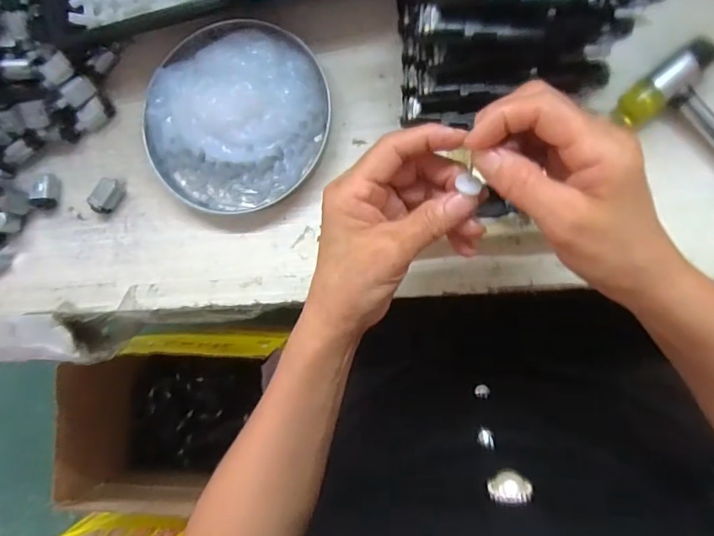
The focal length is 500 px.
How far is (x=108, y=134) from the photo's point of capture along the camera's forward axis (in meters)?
0.405

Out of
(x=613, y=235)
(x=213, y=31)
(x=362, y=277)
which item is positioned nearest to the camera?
(x=613, y=235)

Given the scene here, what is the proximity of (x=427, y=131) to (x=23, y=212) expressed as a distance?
339 mm

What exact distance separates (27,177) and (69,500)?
0.530 m

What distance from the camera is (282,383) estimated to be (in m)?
0.288

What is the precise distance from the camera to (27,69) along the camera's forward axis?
0.386 meters

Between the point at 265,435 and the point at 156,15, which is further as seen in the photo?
the point at 156,15

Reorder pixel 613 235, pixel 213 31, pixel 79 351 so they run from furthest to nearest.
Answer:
pixel 79 351, pixel 213 31, pixel 613 235

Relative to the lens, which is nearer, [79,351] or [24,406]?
[79,351]

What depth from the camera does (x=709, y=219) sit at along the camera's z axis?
13.58 inches

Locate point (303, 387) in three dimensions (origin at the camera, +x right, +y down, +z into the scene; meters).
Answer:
(-0.030, 0.066, 0.281)

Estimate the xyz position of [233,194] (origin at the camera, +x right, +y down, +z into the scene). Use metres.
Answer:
(-0.096, -0.057, 0.385)

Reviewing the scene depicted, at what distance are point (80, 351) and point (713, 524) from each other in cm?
50.0

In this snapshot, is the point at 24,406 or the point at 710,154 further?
the point at 24,406

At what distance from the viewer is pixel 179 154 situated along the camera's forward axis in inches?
15.27

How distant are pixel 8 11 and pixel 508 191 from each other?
396 millimetres

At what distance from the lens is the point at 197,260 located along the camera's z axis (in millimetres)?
390

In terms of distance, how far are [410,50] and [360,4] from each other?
0.182 feet

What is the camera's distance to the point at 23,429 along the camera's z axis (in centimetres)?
123.3

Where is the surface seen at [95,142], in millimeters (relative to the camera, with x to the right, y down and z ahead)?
(-215, -103, 405)

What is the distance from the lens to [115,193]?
395 mm

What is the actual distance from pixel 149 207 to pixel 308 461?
9.30 inches

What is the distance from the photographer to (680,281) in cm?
23.2
